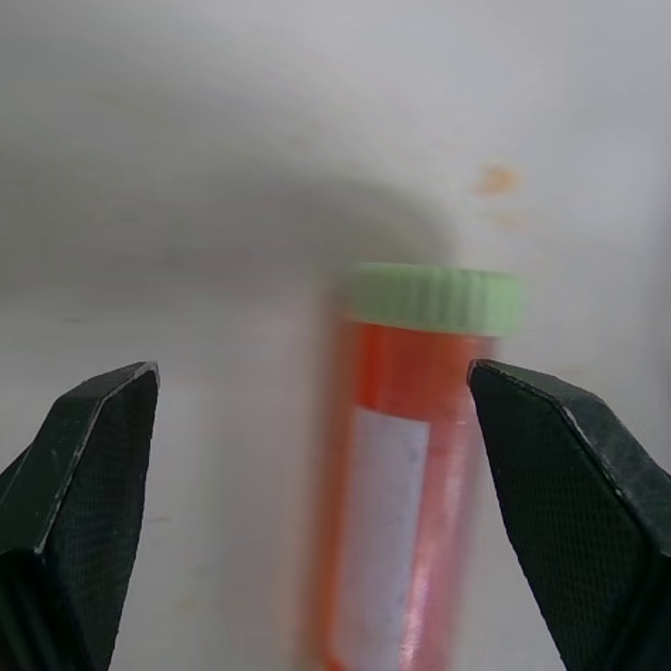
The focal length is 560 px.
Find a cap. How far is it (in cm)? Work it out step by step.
Position in the image: (406, 295)
Endpoints: (433, 331), (440, 266)
Apparent span = √((440 - 433)² + (331 - 266)²) = 65 px
Physical span ≈ 1.4 cm
Depth = focal length · physical span / apparent span = 560 · 1.4 / 65 = 12.1 cm
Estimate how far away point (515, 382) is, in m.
0.086
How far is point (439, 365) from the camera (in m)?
0.122
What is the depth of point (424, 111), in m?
0.136
